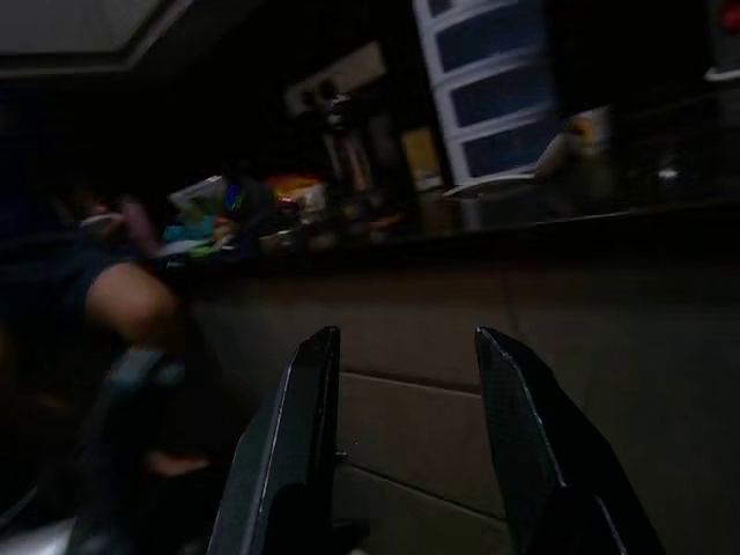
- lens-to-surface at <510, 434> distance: 84 mm
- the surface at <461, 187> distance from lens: 879 mm
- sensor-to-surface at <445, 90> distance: 858 mm
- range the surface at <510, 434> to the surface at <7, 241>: 1166 mm
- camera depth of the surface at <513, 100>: 818 mm
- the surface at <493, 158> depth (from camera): 865 mm
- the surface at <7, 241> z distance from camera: 952 mm
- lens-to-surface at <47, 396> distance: 840 mm
